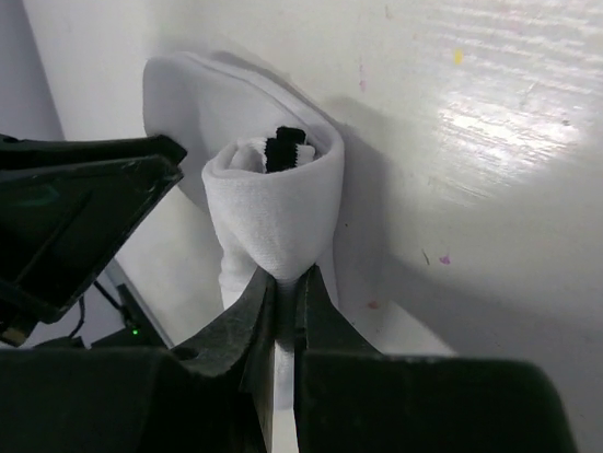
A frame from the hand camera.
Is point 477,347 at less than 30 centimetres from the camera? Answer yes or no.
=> yes
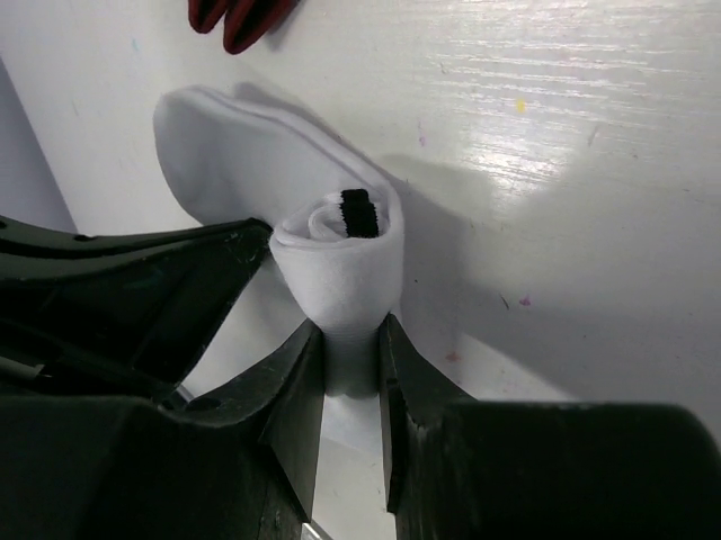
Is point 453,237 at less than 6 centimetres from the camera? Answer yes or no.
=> no
